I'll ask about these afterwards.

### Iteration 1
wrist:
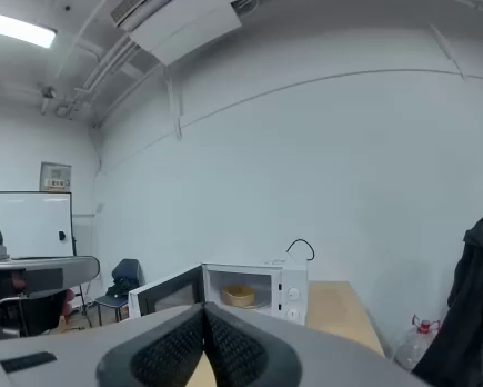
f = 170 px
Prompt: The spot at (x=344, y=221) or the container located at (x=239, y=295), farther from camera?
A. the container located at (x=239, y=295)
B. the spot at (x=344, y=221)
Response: B


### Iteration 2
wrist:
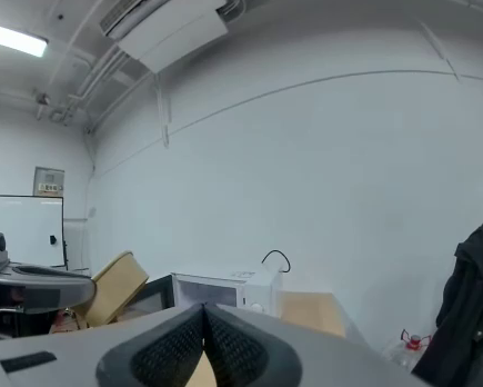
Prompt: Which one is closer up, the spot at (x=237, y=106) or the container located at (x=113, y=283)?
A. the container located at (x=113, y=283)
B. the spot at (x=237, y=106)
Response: A

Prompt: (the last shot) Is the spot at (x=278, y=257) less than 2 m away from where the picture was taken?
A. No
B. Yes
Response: B

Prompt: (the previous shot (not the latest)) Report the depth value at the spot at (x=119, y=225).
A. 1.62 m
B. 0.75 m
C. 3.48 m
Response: A

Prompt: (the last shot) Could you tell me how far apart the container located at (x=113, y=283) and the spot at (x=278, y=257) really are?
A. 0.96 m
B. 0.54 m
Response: A

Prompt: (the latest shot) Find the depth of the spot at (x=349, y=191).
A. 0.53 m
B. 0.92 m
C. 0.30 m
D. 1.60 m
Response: B

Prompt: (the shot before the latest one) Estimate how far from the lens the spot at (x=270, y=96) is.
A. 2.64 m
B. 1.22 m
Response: B

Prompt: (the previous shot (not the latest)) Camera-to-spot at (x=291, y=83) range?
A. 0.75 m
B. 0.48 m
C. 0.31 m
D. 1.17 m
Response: D

